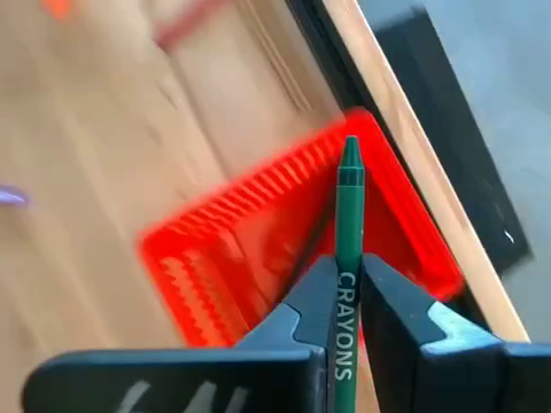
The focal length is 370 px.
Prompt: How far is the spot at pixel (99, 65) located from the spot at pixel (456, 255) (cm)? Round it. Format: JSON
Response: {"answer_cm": 29}

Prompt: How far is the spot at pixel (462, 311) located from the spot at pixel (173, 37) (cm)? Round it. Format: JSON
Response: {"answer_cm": 28}

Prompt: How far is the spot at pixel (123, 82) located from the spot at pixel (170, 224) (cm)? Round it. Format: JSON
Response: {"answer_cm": 13}

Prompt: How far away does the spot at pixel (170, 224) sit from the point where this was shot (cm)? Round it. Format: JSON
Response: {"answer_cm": 22}

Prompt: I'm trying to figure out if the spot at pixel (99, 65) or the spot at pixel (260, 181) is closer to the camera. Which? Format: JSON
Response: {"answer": "spot at pixel (260, 181)"}

